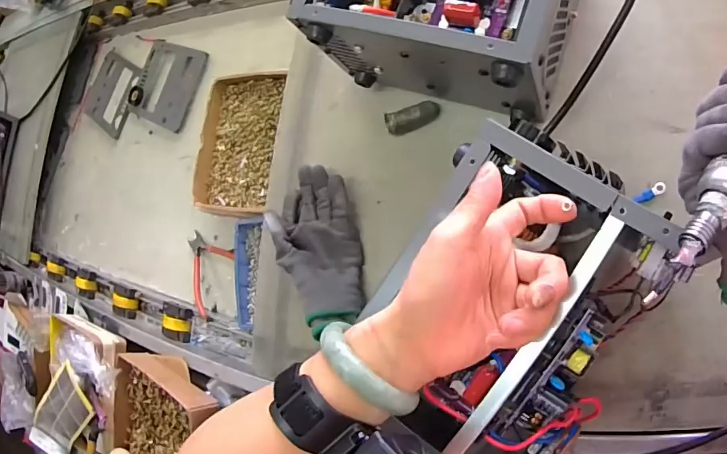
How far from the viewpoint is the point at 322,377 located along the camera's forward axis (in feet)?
0.902

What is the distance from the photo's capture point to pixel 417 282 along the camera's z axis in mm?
261

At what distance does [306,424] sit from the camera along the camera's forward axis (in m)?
0.265

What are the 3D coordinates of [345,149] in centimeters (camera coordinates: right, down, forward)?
(-2.1, -8.8, 56.0)

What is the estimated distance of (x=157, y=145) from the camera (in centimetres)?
84.5

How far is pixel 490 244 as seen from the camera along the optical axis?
0.941 ft

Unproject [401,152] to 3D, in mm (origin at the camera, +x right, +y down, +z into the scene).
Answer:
(41, -81, 529)

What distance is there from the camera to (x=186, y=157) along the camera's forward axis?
2.615ft

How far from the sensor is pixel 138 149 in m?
0.873

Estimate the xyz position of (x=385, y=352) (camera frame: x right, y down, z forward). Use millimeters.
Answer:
(9, 71, 271)

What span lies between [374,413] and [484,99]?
0.342 meters

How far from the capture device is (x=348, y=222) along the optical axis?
53.3 cm

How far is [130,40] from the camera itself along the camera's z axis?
946 millimetres
